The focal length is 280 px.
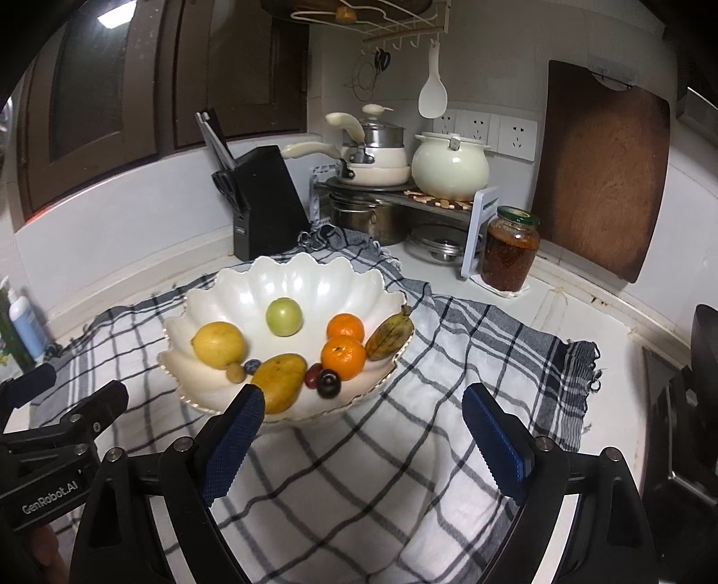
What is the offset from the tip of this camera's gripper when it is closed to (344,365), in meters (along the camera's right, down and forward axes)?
(-0.019, 0.020, 0.143)

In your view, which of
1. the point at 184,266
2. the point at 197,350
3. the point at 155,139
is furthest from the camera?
the point at 184,266

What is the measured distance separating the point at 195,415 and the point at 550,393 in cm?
41.5

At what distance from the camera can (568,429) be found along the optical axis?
228mm

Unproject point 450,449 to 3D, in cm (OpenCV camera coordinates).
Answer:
(8.2, 13.2, 22.7)

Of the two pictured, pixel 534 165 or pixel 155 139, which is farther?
pixel 534 165

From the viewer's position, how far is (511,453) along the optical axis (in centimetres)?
6.4

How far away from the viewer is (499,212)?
16.60 inches

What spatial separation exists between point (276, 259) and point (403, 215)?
0.293 metres

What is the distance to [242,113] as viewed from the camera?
0.495 metres

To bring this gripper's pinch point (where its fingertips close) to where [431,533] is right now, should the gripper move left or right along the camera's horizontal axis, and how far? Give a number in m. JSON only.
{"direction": "right", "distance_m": 0.054}

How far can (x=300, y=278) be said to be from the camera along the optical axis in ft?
1.316

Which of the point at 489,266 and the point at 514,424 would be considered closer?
the point at 514,424

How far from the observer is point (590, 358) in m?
0.302

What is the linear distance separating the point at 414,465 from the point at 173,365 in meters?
0.255

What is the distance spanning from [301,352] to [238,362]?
0.078 meters

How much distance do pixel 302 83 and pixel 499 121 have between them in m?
0.501

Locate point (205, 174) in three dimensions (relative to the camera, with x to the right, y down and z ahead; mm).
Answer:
(-329, -279, 462)

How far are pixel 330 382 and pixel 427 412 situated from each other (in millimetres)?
105

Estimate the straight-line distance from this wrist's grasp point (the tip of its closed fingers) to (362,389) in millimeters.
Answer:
141

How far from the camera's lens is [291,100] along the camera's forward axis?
56.1 cm

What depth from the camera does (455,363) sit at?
0.326 m

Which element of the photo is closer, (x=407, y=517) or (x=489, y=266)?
(x=407, y=517)

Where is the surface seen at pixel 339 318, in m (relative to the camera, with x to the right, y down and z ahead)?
(-0.028, 0.011, 0.325)

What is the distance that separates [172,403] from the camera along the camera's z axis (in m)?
0.253

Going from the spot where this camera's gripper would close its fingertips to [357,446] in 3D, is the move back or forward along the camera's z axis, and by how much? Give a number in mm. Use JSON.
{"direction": "forward", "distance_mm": 108}

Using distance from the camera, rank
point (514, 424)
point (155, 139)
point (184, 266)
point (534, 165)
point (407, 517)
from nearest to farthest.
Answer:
point (514, 424) → point (407, 517) → point (155, 139) → point (534, 165) → point (184, 266)
